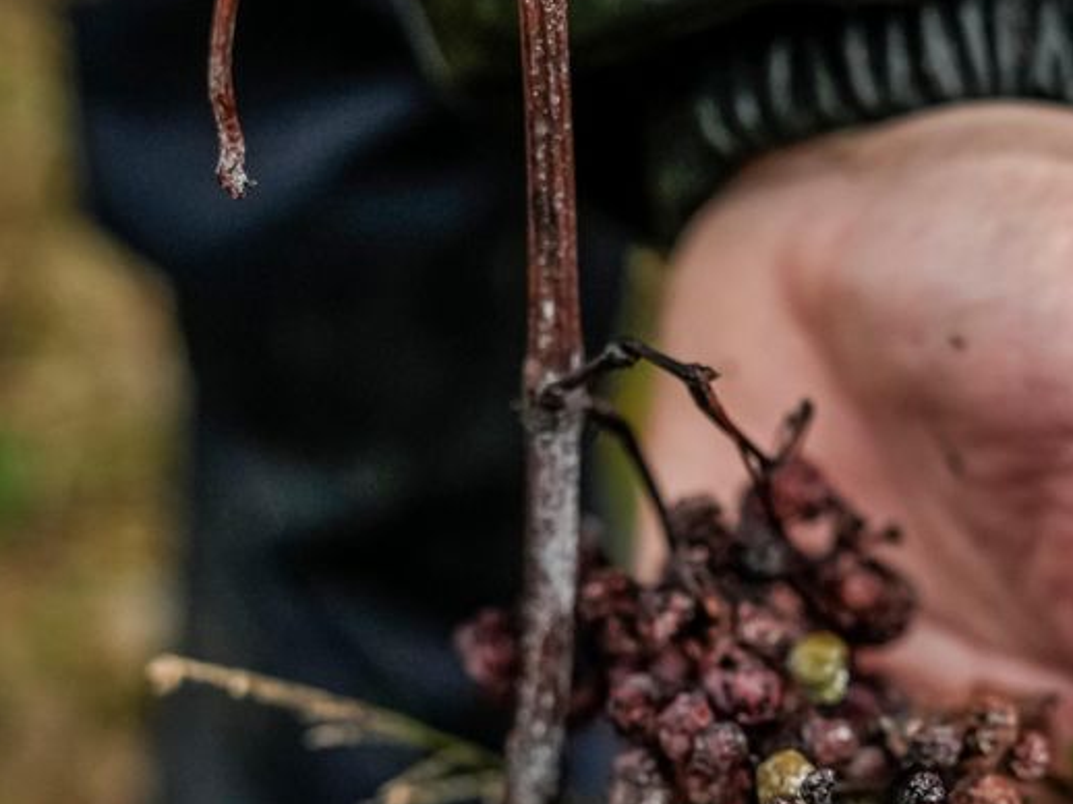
Between the jacket cuff at <914, 77> and the twig at <320, 709>, what's the distance? 11 cm
Length of the twig at <320, 709>? 5 cm
